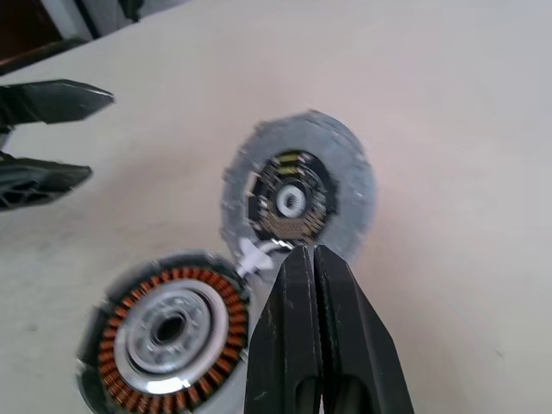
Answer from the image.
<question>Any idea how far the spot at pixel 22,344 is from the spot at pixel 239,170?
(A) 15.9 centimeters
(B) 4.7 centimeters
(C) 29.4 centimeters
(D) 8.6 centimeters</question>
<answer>(A) 15.9 centimeters</answer>
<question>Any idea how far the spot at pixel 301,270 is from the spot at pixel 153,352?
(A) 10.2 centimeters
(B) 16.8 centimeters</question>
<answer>(A) 10.2 centimeters</answer>
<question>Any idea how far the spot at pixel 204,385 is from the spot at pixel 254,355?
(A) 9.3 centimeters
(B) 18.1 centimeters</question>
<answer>(A) 9.3 centimeters</answer>
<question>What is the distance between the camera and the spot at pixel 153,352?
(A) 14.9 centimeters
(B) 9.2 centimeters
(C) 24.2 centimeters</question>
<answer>(A) 14.9 centimeters</answer>
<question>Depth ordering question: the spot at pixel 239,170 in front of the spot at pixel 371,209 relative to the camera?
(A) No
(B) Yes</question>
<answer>(A) No</answer>
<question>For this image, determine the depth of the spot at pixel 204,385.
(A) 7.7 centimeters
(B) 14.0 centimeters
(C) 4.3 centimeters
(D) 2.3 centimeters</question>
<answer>(B) 14.0 centimeters</answer>
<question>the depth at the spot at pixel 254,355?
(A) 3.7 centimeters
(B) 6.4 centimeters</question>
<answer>(B) 6.4 centimeters</answer>
